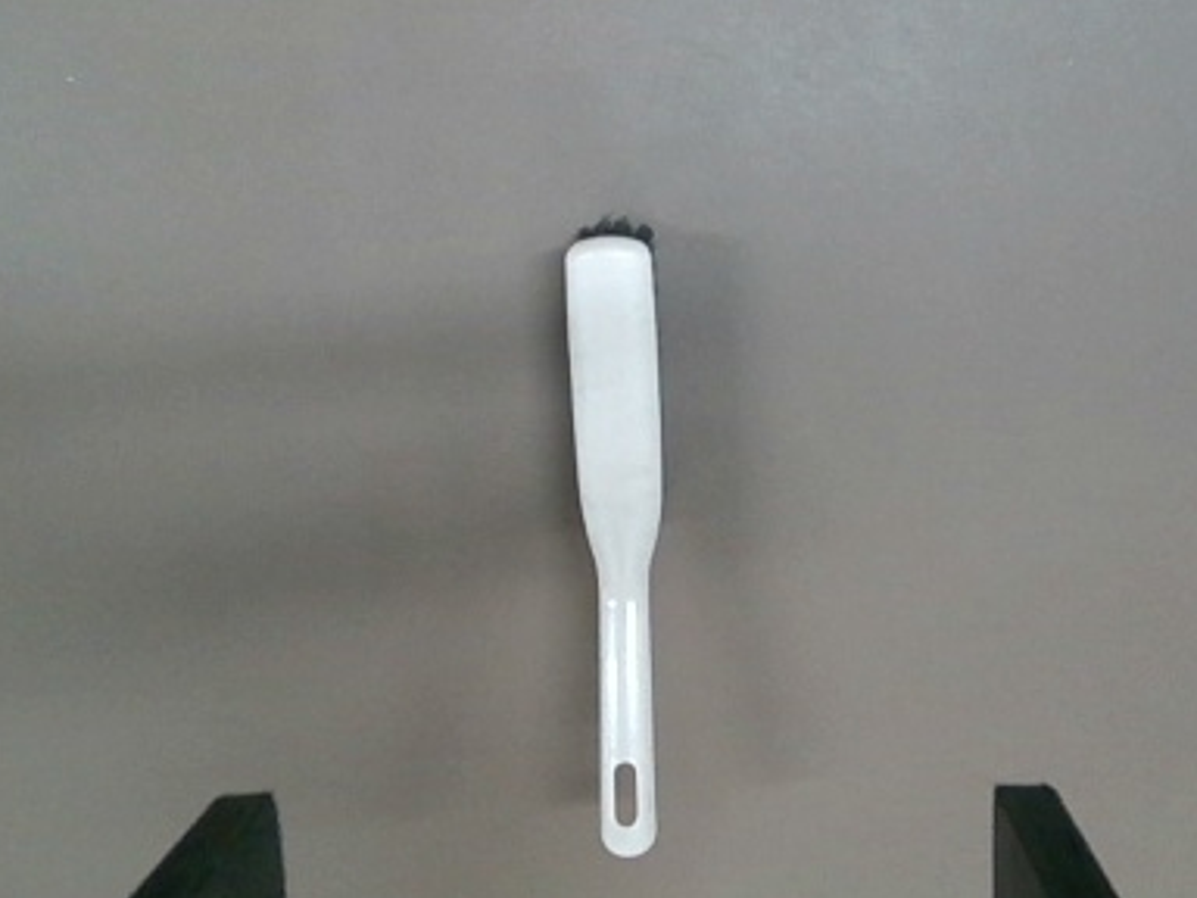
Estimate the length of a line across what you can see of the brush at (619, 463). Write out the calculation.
Actual size ≈ 28.3 cm
Edge pixels: (606, 234), (643, 854)
Apparent size = sqrt((643 - 606)^2 + (854 - 234)^2) = 621 px
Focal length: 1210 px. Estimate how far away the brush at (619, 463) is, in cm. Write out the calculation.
Depth = focal length * actual size / apparent size = 1210 * 28.3 / 621 = 55.1 cm
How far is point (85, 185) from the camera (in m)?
0.572
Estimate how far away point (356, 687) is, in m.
0.625
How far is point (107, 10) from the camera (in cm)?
55.8
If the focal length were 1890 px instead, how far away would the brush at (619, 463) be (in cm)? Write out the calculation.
Depth = focal length * actual size / apparent size = 1890 * 28.3 / 621 = 86.1 cm
